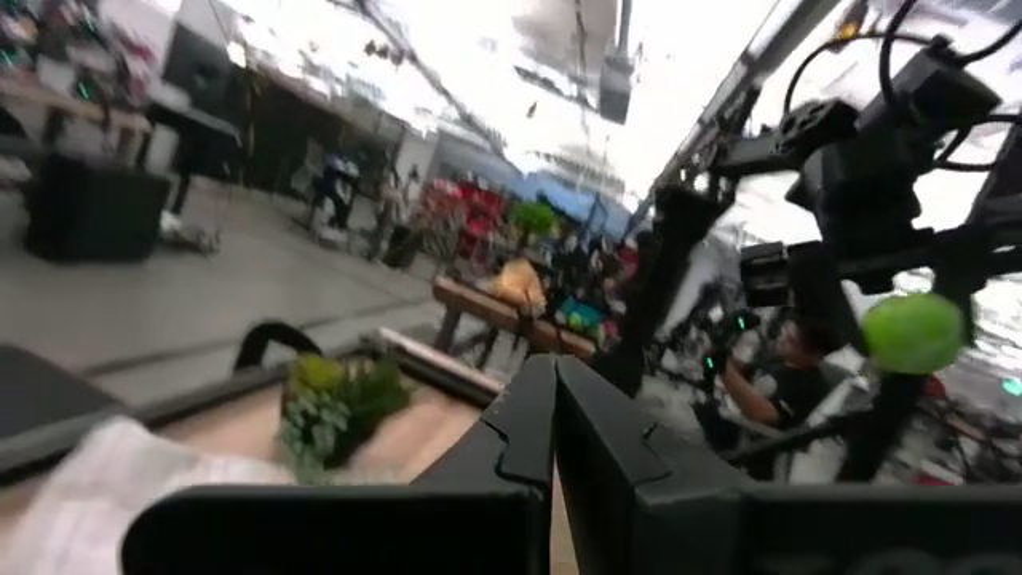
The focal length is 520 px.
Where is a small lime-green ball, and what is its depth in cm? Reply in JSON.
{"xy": [914, 325], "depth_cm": 30.1}
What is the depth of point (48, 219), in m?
2.805
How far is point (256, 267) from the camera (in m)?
4.248
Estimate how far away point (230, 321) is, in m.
2.988
